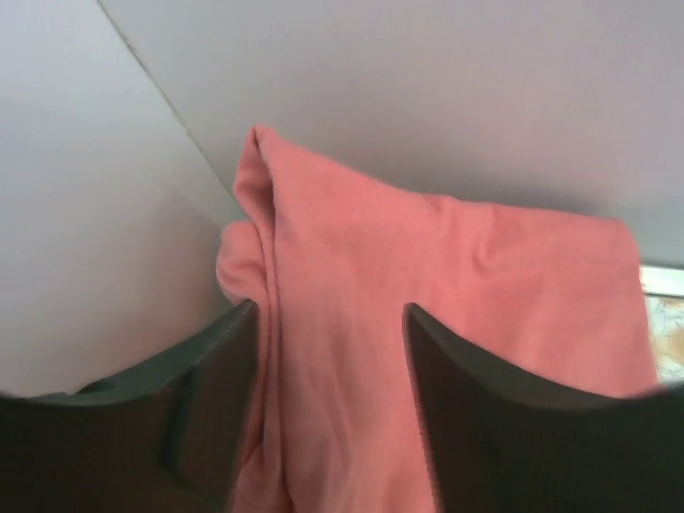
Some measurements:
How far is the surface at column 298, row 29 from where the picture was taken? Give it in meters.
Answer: Depth: 0.174 meters.
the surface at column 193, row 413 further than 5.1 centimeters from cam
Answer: yep
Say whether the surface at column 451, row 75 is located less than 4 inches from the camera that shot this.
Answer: nope
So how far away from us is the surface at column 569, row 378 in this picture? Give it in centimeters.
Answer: Approximately 22.8 centimeters.
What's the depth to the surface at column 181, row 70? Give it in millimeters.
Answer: Depth: 199 millimeters.
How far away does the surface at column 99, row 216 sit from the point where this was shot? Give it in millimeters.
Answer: It's roughly 178 millimeters from the lens.
